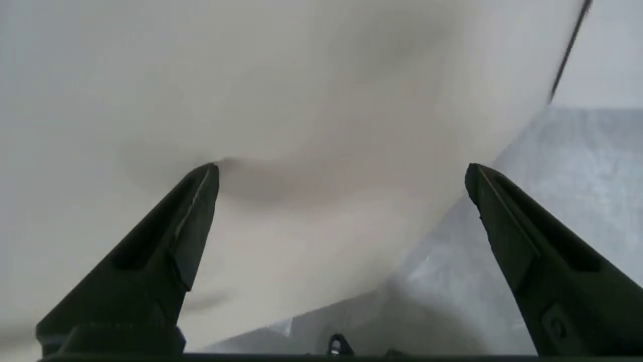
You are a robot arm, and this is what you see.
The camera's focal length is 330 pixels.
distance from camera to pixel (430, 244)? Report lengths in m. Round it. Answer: 0.64 meters
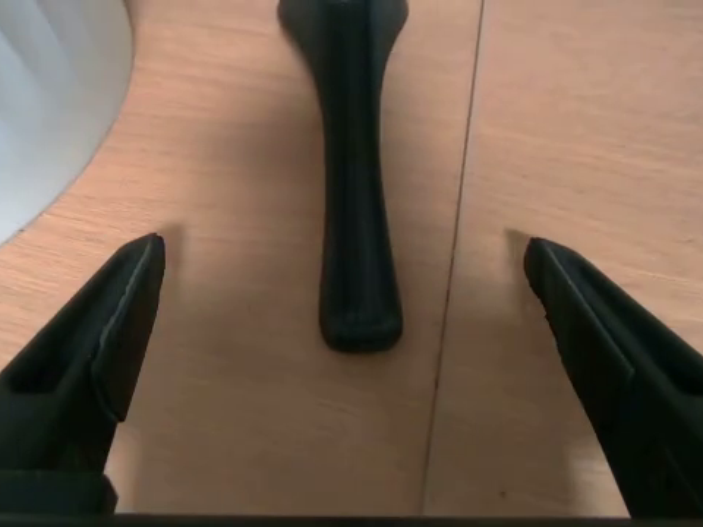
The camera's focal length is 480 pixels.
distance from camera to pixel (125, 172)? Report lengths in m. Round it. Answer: 0.15 meters
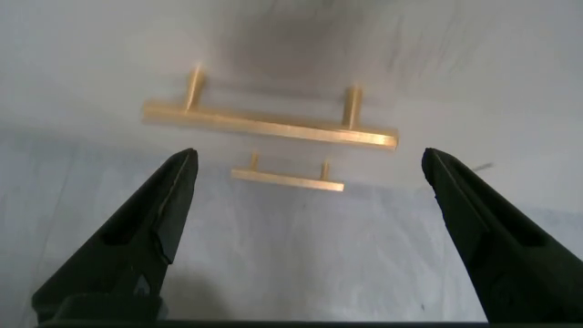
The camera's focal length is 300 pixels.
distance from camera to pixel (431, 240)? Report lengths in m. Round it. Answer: 0.56 meters
